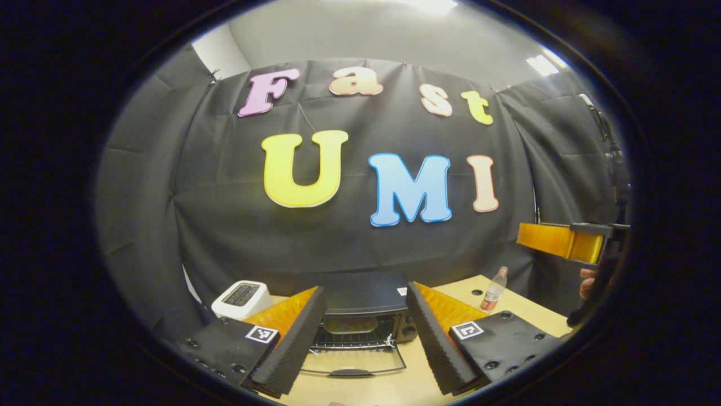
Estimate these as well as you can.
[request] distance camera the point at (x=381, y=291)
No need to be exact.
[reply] 0.42 metres
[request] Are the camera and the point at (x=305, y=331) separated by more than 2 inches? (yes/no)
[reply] Yes
